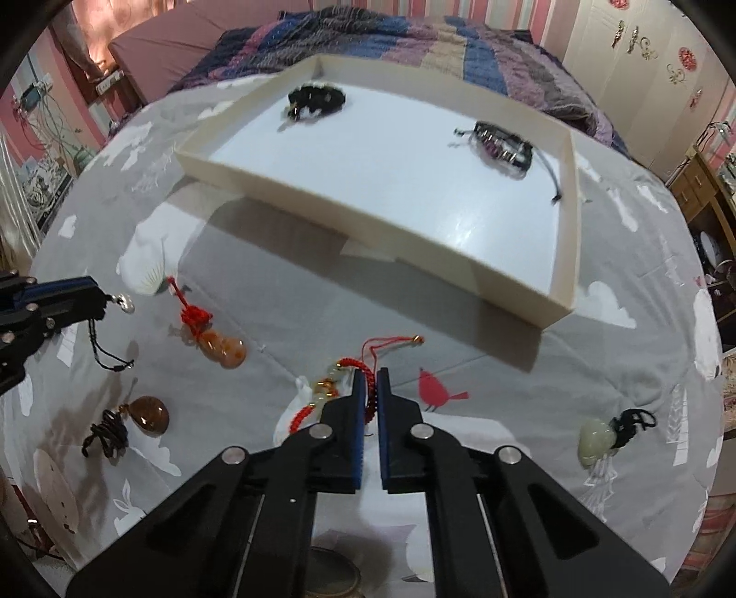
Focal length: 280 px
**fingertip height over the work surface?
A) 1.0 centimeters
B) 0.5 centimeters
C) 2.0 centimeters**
C) 2.0 centimeters

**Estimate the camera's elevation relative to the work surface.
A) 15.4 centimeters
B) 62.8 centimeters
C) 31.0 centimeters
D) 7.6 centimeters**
A) 15.4 centimeters

